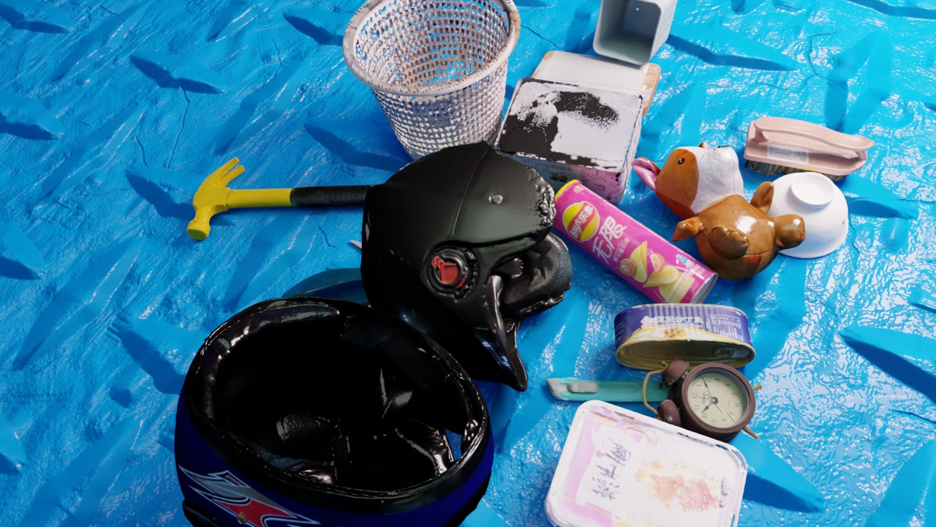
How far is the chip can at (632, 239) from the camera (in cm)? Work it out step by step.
Edges: (555, 199), (705, 298)
True size across the line of sight ≈ 21.9 cm
Size in pixels = √((705 − 555)² + (298 − 199)²) = 180 px
Focal length ≈ 670 px
Distance = focal length × true size / size in pixels = 670 × 21.9 / 180 = 81.5 cm
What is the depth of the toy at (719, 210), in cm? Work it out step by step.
Edges: (641, 157), (746, 277)
True size across the line of sight ≈ 19.4 cm
Size in pixels = √((746 − 641)² + (277 − 157)²) = 159 px
Distance = focal length × true size / size in pixels = 670 × 19.4 / 159 = 81.7 cm
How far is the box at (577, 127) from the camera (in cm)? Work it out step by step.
Edges: (596, 56), (555, 188)
True size across the line of sight ≈ 19.4 cm
Size in pixels = √((596 − 555)² + (188 − 56)²) = 138 px
Distance = focal length × true size / size in pixels = 670 × 19.4 / 138 = 94.2 cm
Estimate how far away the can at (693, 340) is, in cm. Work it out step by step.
Edges: (615, 338), (749, 334)
True size across the line of sight ≈ 15.0 cm
Size in pixels = √((749 − 615)² + (338 − 334)²) = 134 px
Distance = focal length × true size / size in pixels = 670 × 15.0 / 134 = 75.0 cm
